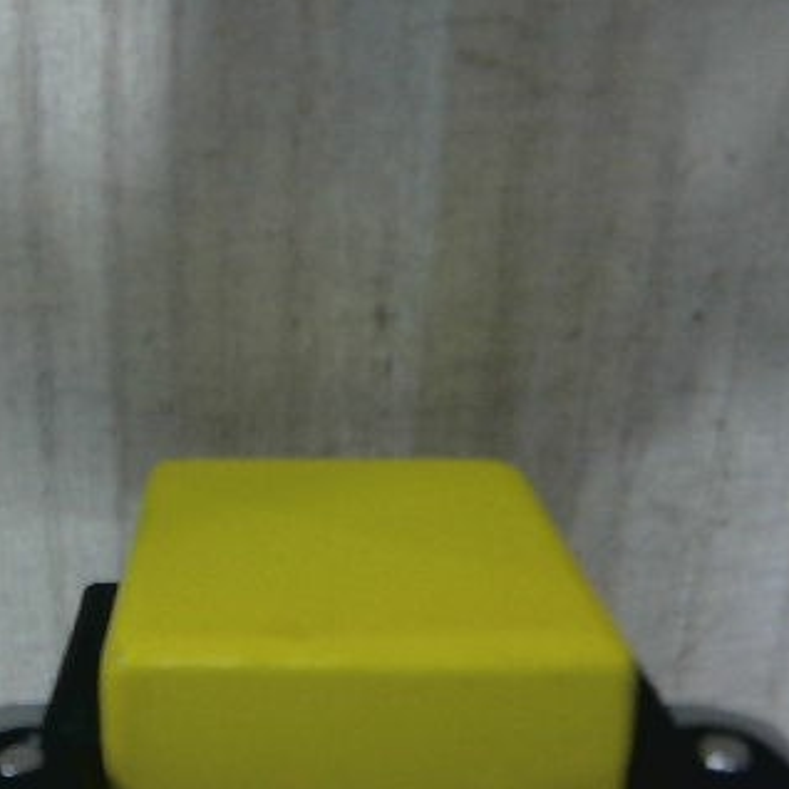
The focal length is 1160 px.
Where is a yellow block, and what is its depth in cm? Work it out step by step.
Location: (368, 668)
Edge pixels: (105, 664), (633, 664)
Apparent size = 633 - 105 = 528 px
Real size ≈ 5.2 cm
Distance = focal length · real size / apparent size = 1160 · 5.2 / 528 = 11.4 cm
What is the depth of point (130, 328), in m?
0.159
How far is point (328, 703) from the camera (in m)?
0.113
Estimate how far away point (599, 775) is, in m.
0.114
